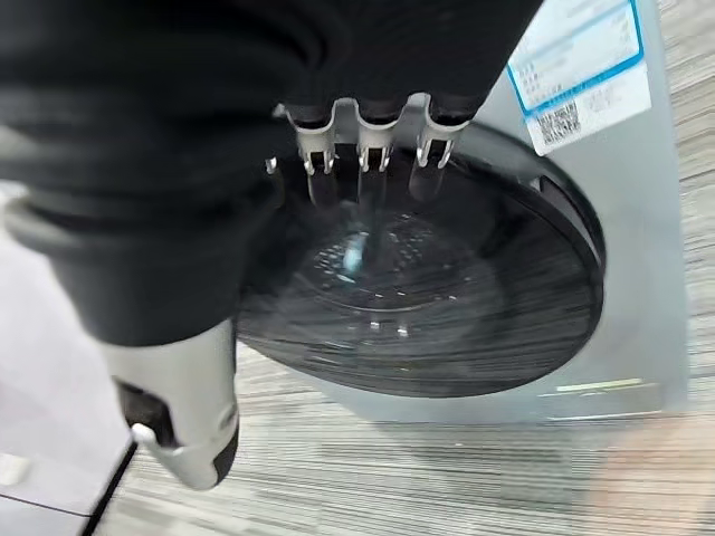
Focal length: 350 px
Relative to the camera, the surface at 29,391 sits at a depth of 1087 millimeters.
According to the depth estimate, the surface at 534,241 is 249 millimeters from the camera.
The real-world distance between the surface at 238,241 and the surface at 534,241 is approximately 241 millimeters.
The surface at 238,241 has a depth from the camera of 68 millimeters.
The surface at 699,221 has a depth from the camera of 593 millimeters.
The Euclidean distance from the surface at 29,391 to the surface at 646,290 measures 1483 millimeters.
